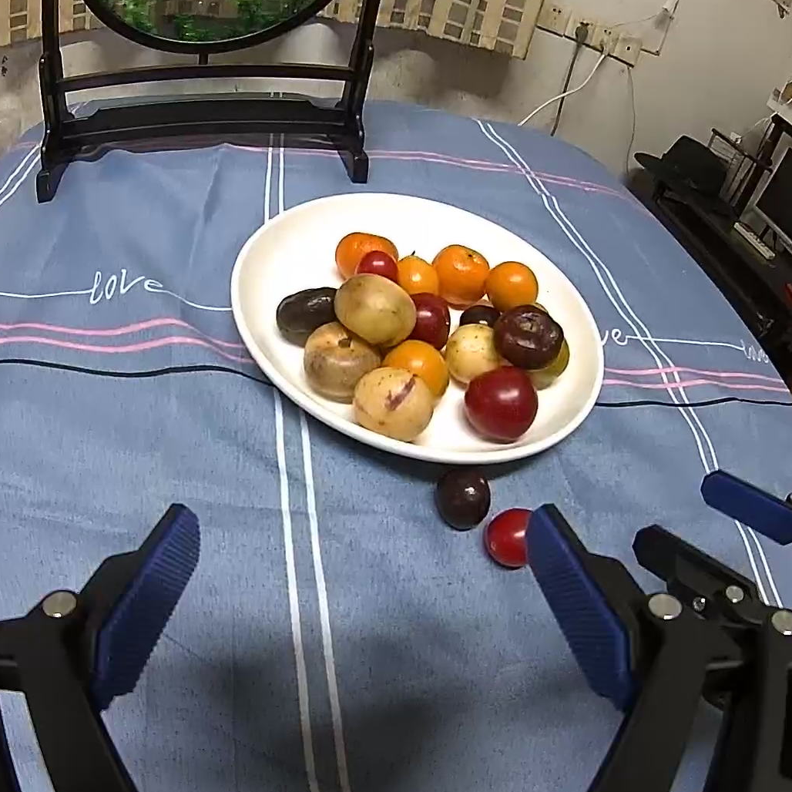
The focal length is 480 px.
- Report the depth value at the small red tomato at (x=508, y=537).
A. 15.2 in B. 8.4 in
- B.
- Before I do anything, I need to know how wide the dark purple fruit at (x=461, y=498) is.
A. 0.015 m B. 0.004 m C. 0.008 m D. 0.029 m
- D.
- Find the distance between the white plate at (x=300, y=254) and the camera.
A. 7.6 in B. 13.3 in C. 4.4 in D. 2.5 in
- B.
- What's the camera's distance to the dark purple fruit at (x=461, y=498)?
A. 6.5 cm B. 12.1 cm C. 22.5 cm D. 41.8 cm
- C.
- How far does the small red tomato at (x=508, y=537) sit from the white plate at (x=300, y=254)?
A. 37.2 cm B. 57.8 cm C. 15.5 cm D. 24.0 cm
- D.
